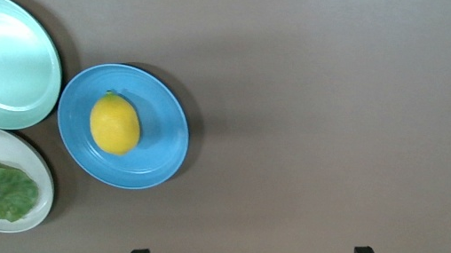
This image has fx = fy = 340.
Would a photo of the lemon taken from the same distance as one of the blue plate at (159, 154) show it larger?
no
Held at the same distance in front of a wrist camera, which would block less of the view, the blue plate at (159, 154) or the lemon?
the lemon
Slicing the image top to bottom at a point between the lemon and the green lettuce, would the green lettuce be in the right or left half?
left
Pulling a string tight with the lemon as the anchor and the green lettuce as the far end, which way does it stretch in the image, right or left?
left
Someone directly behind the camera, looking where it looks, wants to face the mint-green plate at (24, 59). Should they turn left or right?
left
